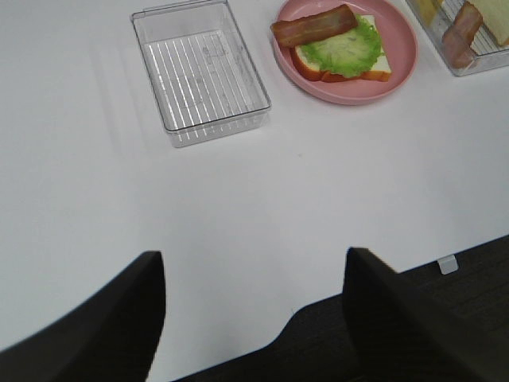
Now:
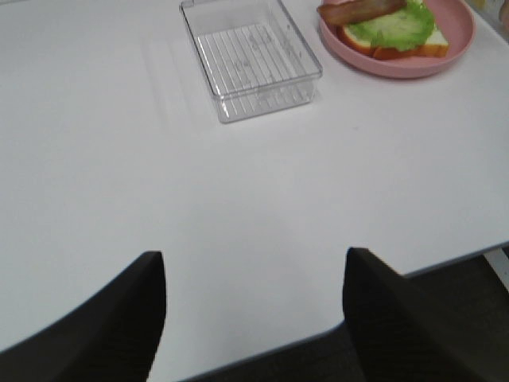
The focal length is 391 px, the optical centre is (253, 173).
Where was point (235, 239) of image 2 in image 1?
[186, 272]
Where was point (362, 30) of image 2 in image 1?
[313, 52]
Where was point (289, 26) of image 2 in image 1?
[242, 48]
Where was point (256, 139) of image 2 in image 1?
[208, 167]
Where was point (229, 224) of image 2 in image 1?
[181, 257]
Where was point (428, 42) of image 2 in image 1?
[373, 69]
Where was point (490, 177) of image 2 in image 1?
[412, 208]
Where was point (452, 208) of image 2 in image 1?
[376, 239]
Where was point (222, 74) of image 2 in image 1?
[175, 91]
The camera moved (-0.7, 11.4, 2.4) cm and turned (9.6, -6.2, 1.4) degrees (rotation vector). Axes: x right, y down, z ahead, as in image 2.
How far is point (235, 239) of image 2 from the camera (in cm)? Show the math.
Same point in image 1: (186, 272)
Lens distortion: small
Corrected for the turn = (186, 272) rotated by (-9.6, 6.2, -1.4) degrees = (230, 345)
Disparity in y = 345 - 239 = 106 px
Pixels from centre = 345 - 173 = 172 px
Depth = (focal length * move down - pixels from centre * move ahead) / disparity = (391 * 11.4 - 172 * 2.4) / 106 = (4457.4 - 412.8) / 106 = 4044.6 / 106 = 38.2 cm
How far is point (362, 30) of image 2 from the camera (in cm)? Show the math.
Same point in image 1: (313, 52)
Lens distortion: small
Corrected for the turn = (313, 52) rotated by (-9.6, 6.2, -1.4) degrees = (352, 117)
Disparity in y = 117 - 30 = 87 px
Pixels from centre = 117 - 173 = -56 px
Depth = (focal length * move down - pixels from centre * move ahead) / disparity = (391 * 11.4 - (-56) * 2.4) / 87 = (4457.4 - (-134.4)) / 87 = 4591.8 / 87 = 52.8 cm
